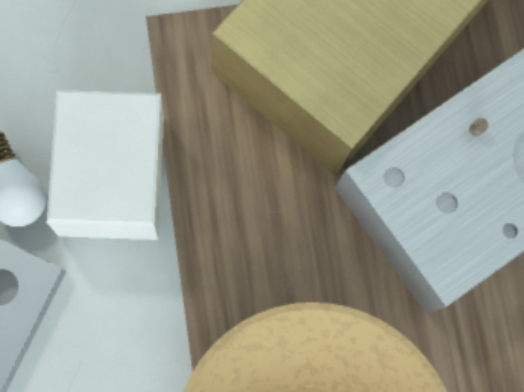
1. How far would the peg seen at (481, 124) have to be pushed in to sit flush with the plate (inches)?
0.4 inches
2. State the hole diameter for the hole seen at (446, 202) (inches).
0.4 inches
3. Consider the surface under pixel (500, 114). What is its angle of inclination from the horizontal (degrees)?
0 deg
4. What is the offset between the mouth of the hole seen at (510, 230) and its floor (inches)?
0.2 inches
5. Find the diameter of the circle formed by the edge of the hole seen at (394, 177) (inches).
0.4 inches
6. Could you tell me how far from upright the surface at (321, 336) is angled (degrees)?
46 deg
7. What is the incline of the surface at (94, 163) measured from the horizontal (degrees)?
0 deg
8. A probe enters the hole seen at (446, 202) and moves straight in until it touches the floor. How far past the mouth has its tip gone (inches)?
0.2 inches
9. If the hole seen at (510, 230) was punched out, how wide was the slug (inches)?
0.3 inches
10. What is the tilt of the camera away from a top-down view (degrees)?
11 deg
